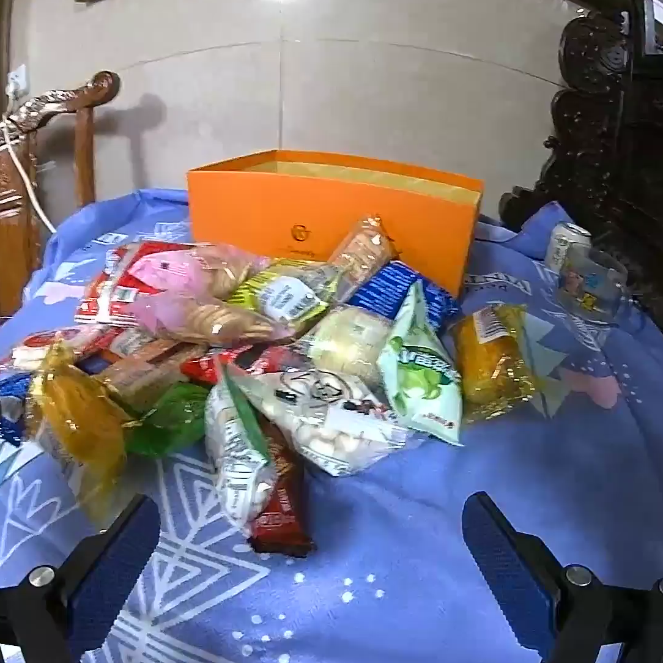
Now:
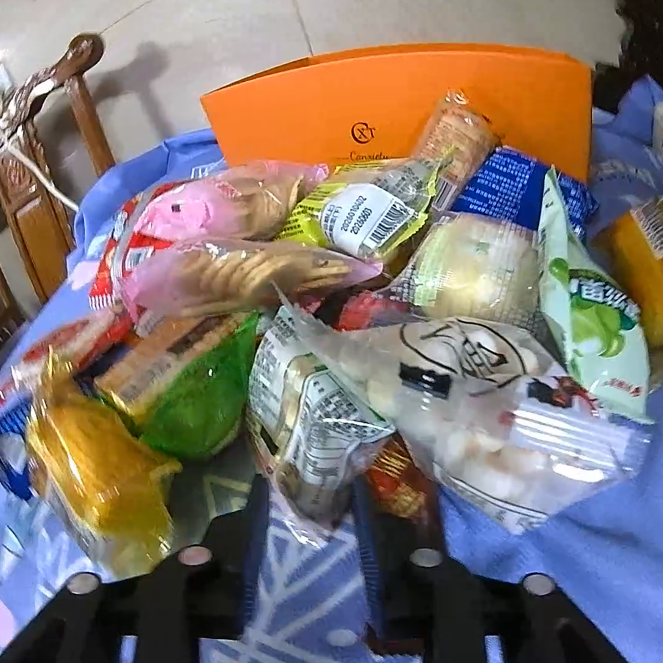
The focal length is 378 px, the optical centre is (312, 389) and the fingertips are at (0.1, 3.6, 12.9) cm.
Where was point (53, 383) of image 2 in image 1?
[59, 362]
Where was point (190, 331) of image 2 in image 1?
[166, 351]
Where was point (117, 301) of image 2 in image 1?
[100, 321]
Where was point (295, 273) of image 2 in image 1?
[241, 325]
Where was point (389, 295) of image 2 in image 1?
[293, 348]
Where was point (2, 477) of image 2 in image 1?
out of view
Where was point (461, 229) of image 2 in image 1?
[348, 316]
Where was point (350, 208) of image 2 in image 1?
[279, 292]
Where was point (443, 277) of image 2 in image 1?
[328, 343]
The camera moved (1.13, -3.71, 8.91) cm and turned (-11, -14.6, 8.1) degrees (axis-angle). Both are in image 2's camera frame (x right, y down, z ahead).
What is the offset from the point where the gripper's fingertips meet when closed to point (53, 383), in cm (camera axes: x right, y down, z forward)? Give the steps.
Match in image 1: (59, 362)
Lens distortion: significant, but it mostly cancels in the depth
Without the rotation = (59, 362) rotated by (11, 14.6, -8.1) degrees = (171, 321)
Disparity in x = 171 - 53 = 118 px
Pixels from centre = 171 - 312 = -141 px
Depth = (focal length * move right - pixels from centre * move ahead) / disparity = (378 * 1.13 - (-141) * 8.91) / 118 = (427.14 - (-1256.31)) / 118 = 1683.45 / 118 = 14.3 cm
Right of the camera ≈ -11.8 cm
Down from the camera ≈ -0.3 cm
From the fingertips = (right, down, depth) - fingertips = (-11.8, -0.3, 14.3) - (0.1, 3.6, 12.9) = (-11.9, -3.9, 1.4) cm
Would closing now pinch that exact spot? no
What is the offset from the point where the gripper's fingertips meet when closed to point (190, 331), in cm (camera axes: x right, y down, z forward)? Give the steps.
Match in image 1: (166, 351)
Lens distortion: too large to triangulate
Depth ≈ 14.8 cm
Right of the camera ≈ -5.0 cm
Down from the camera ≈ -2.4 cm
From the fingertips = (right, down, depth) - fingertips = (-5.0, -2.4, 14.8) - (0.1, 3.6, 12.9) = (-5.1, -6.0, 1.9) cm
Would closing now pinch that exact spot? no
